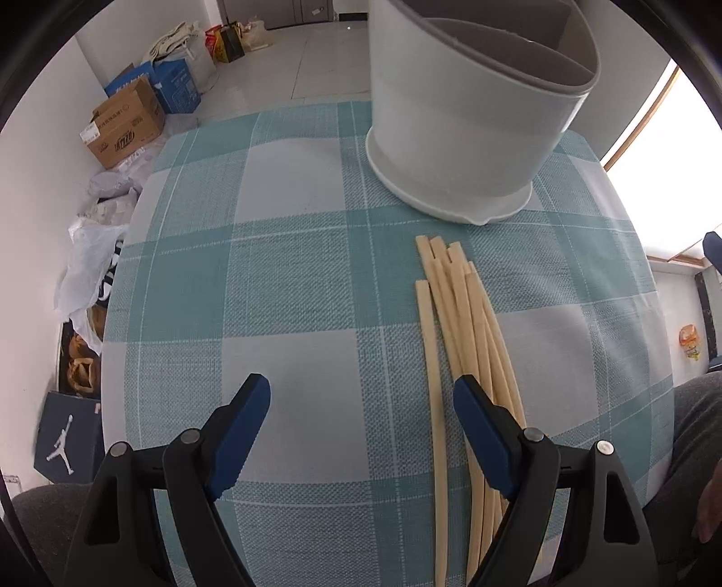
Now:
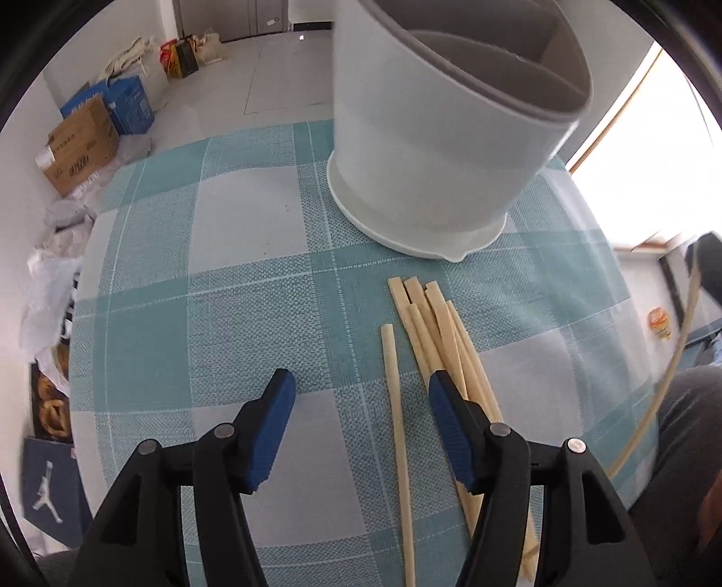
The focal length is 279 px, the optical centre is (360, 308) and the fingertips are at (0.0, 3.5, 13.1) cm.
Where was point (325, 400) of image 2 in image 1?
[347, 339]
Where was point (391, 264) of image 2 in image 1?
[420, 224]
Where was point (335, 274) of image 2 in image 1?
[368, 229]
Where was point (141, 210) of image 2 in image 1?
[193, 170]
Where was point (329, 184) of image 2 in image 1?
[367, 153]
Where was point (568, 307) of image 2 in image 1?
[590, 285]
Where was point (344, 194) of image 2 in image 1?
[380, 160]
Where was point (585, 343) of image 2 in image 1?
[606, 324]
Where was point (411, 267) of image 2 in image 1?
[439, 228]
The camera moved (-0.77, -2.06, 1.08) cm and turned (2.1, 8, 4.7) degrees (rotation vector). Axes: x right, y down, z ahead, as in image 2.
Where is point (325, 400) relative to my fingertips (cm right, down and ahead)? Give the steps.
Same point in image 1: (347, 339)
Lens distortion: too large to triangulate
Depth by eye ~ 12.0 cm
Right of the camera ~ -1.6 cm
Down from the camera ~ 4.1 cm
From the fingertips = (right, down, depth) - fingertips = (-1.6, 4.1, 12.0) - (0.0, 3.5, 13.1) = (-1.6, 0.6, -1.1) cm
Between the fingers? yes
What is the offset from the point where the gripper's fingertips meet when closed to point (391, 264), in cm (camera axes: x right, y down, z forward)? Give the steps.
Same point in image 1: (420, 224)
Lens distortion: too large to triangulate
Depth by eye ~ 14.7 cm
Right of the camera = (x - centre x) * depth / focal length = (391 - 360) * 14.7 / 279 = 1.6 cm
Down from the camera = (y - centre y) * depth / focal length = (264 - 308) * 14.7 / 279 = -2.3 cm
From the fingertips = (right, down, depth) - fingertips = (1.6, -2.3, 14.7) - (0.0, 3.5, 13.1) = (1.6, -5.8, 1.6) cm
Between the fingers? no
